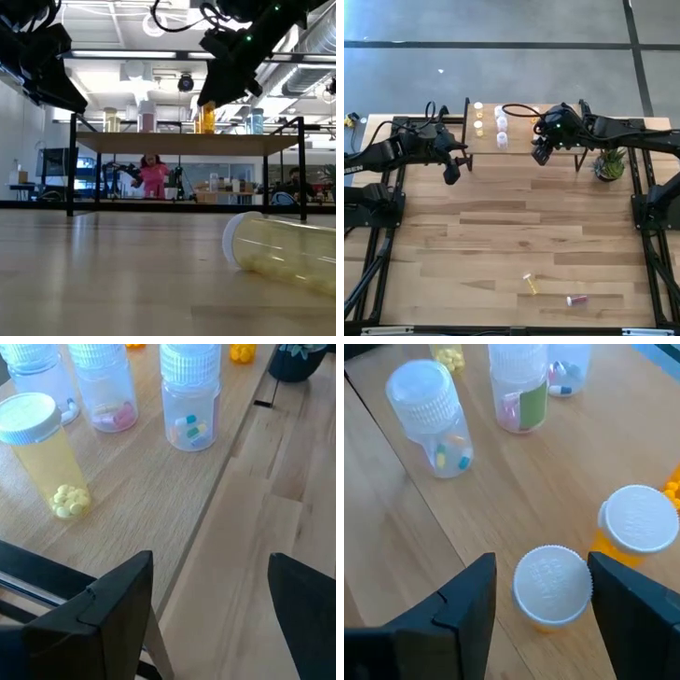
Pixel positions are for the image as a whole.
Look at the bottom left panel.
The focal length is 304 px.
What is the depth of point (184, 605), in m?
0.282
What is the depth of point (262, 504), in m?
0.351
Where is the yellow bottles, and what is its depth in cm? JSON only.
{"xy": [41, 450], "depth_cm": 12.6}
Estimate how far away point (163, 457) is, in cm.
19.0
